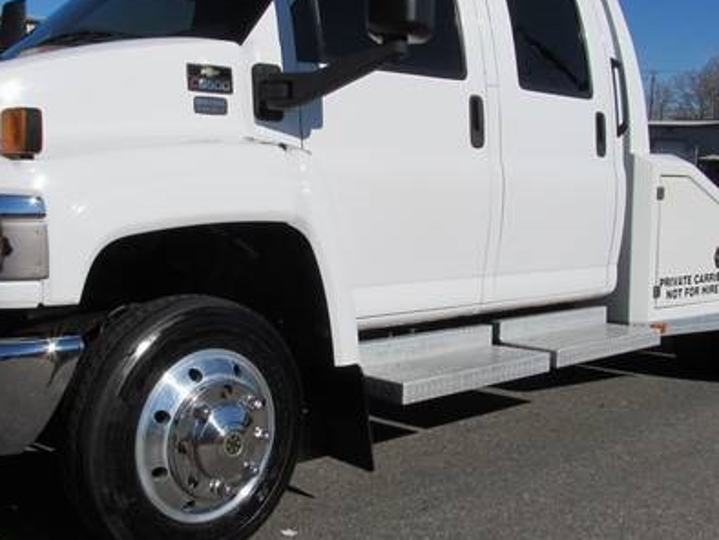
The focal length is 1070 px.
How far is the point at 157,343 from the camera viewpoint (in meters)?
3.34

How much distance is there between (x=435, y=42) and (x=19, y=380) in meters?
2.41

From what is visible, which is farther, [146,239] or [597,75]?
[597,75]

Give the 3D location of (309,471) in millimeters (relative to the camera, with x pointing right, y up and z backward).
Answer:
(-224, -895, -4747)

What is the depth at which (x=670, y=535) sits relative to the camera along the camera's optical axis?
4.12 meters

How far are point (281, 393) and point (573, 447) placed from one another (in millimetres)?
2096

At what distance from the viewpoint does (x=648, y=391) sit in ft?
22.2

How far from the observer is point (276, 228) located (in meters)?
3.82

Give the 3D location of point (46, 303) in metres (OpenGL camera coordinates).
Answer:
(-0.91, -0.10, -3.07)

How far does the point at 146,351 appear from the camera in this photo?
3312 mm

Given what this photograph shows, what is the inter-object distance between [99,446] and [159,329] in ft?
1.33

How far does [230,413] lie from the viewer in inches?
141

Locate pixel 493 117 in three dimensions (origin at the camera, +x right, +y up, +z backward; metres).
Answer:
(0.60, 0.69, -4.87)

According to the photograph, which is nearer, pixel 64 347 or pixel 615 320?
pixel 64 347

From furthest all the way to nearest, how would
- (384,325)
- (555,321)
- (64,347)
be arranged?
(555,321), (384,325), (64,347)

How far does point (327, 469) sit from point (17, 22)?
2935 millimetres

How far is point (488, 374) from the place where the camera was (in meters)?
4.56

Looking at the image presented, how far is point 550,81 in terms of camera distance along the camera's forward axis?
5334 millimetres

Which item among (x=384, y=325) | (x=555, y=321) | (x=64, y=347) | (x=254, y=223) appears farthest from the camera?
(x=555, y=321)

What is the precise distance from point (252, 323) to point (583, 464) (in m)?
2.09

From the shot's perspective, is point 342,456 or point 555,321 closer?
point 342,456

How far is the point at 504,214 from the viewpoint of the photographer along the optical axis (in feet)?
16.2

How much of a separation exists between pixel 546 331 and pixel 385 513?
5.29 ft
